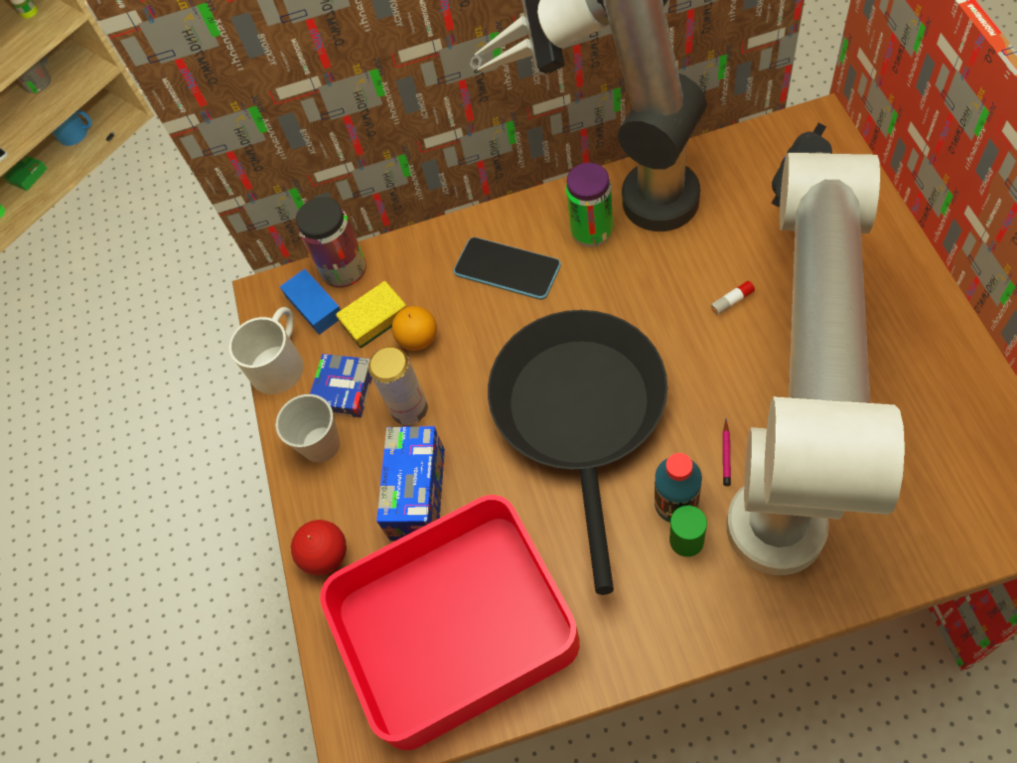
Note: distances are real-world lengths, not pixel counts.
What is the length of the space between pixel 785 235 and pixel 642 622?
609 millimetres

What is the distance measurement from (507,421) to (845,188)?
20.29 inches

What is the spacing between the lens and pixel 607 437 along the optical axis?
129.6cm

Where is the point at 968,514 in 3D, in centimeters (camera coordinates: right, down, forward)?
(56.5, 16.3, 119.2)

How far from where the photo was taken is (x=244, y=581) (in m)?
2.01

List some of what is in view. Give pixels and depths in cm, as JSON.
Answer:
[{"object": "block", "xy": [311, 301], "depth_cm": 143.2}, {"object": "cylinder", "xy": [687, 531], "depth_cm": 115.7}]

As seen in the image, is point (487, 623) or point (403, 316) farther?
point (403, 316)

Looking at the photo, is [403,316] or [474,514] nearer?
[474,514]

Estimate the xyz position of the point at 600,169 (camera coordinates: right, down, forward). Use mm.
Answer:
(129, -297, 1360)

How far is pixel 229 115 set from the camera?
1.45 metres

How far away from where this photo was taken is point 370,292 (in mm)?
1426

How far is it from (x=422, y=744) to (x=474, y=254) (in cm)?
69.7

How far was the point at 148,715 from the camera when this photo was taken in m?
1.90

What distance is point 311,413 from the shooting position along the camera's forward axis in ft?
4.36

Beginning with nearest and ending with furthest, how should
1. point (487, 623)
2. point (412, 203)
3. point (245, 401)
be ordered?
point (487, 623), point (412, 203), point (245, 401)

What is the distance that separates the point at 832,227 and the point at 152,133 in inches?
85.28

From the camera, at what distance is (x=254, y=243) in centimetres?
169.6

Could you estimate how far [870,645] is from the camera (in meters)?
1.80
